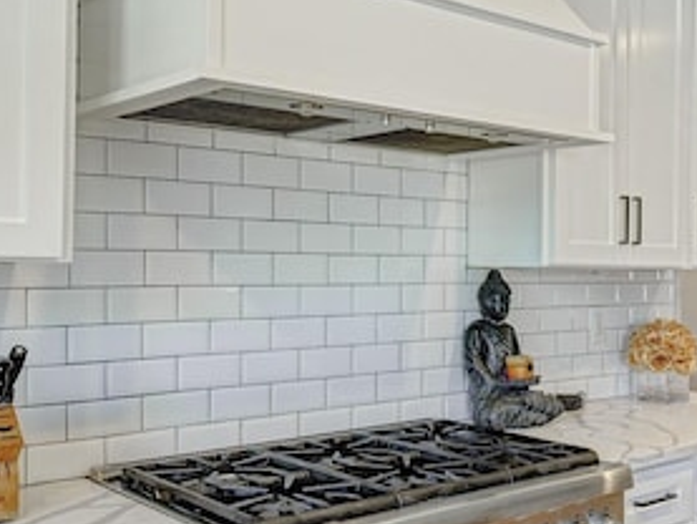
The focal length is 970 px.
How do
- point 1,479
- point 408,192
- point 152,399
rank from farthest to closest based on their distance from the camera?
point 408,192
point 152,399
point 1,479

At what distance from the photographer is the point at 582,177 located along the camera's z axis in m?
2.53

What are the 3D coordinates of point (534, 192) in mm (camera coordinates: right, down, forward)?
(489, -182, 2503)

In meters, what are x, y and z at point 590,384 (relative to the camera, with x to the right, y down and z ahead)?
(0.77, 0.39, 3.02)

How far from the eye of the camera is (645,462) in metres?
2.19

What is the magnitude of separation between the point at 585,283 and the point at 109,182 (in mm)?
1564

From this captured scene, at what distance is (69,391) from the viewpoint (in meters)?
2.07

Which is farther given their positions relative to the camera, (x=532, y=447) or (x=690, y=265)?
(x=690, y=265)

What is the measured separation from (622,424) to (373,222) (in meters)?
0.88

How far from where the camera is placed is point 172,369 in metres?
2.19

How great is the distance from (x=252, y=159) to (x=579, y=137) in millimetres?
753

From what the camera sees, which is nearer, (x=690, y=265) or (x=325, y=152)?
(x=325, y=152)

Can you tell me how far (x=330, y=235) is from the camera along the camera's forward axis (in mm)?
2432

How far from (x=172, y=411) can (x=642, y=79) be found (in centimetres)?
159

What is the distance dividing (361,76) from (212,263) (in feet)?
2.08

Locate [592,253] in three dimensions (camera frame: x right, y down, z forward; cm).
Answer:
(66, -2, 256)

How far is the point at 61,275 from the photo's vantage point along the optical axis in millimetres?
2055

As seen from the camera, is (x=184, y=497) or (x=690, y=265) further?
(x=690, y=265)

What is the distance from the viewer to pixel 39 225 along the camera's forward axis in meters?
1.71

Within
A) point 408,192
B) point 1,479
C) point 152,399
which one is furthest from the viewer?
point 408,192

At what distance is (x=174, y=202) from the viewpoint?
86.3 inches

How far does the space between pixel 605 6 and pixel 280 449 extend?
1482 mm

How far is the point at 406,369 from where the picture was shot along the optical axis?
2576 mm
